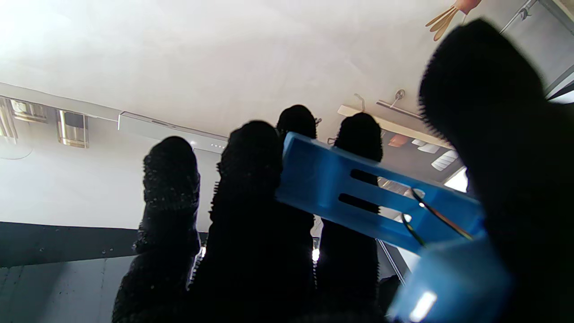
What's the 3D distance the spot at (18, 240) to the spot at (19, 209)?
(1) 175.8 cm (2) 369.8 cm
1
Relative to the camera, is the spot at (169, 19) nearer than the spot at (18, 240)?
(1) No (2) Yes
2
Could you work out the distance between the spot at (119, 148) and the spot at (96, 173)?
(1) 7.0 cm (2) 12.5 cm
2
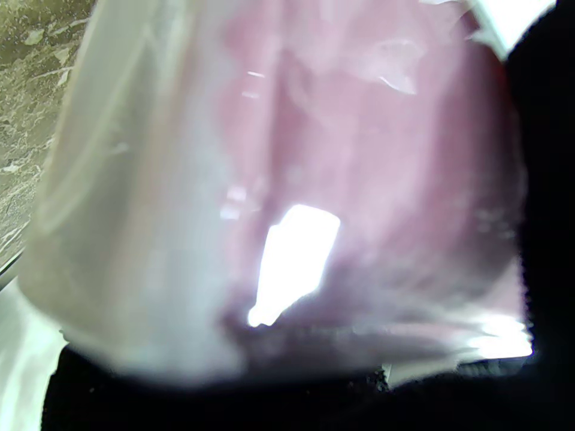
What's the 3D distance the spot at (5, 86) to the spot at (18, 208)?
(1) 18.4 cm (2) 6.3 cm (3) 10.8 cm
1
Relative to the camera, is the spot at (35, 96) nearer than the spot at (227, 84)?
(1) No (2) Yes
1
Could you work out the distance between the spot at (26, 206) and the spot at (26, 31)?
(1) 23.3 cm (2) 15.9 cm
1
